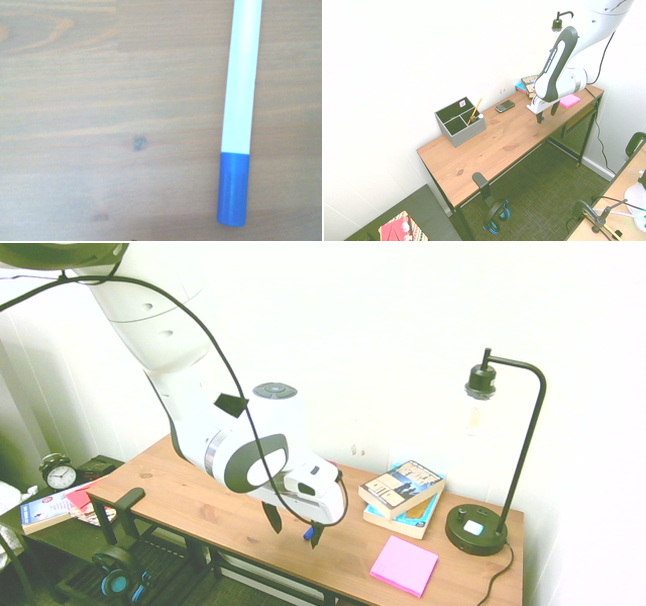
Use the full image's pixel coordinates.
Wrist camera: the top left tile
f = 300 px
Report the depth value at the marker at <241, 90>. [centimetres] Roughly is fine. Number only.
17
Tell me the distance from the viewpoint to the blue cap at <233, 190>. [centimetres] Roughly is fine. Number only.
16
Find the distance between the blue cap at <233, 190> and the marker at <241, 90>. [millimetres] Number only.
54
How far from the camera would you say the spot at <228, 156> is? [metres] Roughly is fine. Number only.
0.16
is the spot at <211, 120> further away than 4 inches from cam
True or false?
True
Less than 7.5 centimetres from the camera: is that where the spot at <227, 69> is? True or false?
False
